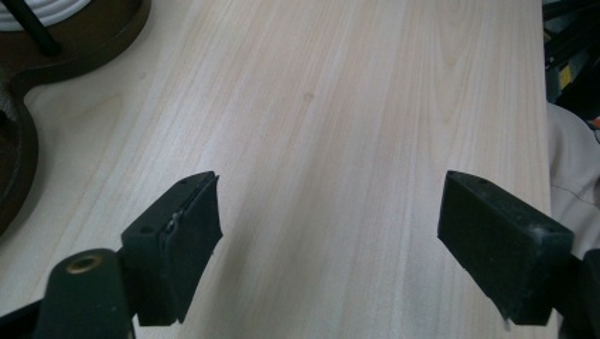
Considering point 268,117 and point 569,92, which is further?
point 569,92

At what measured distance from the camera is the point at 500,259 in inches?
2.80

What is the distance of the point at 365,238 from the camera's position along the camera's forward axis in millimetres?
146

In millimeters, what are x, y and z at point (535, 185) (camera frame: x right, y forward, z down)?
(138, 178, 9)

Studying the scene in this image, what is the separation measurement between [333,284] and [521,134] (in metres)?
0.154

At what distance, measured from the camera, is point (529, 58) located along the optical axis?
219mm

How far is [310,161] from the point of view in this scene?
0.154 meters

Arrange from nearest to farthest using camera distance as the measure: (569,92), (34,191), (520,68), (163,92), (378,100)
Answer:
(34,191) < (163,92) < (378,100) < (520,68) < (569,92)

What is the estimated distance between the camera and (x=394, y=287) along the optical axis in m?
0.141

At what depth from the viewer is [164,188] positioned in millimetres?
135

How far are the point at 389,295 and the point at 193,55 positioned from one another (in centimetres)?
15.4

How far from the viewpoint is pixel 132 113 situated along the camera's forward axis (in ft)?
0.473

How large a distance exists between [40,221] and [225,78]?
10.2 cm

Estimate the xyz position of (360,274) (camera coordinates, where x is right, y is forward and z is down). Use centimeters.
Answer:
(2.7, 13.9, 4.8)

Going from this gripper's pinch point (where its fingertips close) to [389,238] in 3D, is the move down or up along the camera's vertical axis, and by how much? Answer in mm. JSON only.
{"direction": "down", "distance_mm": 26}

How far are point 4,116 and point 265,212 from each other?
111 millimetres

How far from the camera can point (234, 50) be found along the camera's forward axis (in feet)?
0.551

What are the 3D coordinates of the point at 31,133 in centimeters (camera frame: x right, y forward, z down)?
(-11.3, 12.8, -1.5)

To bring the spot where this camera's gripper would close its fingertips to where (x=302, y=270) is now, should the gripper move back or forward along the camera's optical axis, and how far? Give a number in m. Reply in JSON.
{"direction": "forward", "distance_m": 0.021}

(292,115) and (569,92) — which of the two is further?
(569,92)

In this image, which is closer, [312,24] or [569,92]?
[312,24]

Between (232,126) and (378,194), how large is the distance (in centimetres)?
8.1

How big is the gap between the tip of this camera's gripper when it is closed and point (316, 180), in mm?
38

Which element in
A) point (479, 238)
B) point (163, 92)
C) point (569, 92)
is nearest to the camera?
point (479, 238)

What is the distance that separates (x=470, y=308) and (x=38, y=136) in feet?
0.690

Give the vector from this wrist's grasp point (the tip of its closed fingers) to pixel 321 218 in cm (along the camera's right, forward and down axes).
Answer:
(0.1, 3.2, 1.5)

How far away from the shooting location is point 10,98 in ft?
0.413
